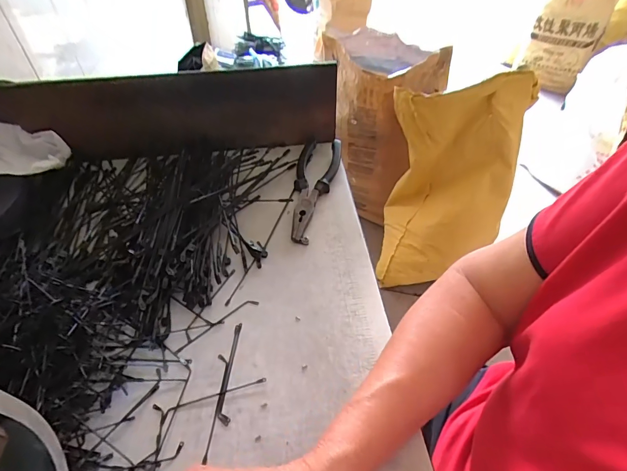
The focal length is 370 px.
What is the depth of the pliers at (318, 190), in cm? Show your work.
Edges: (335, 139), (293, 242)
Physical span across the line of sight ~ 14.2 cm
Span in pixels = sqrt((335 - 293)**2 + (242 - 139)**2) = 111 px
Depth = focal length * physical span / span in pixels = 370 * 14.2 / 111 = 47.3 cm
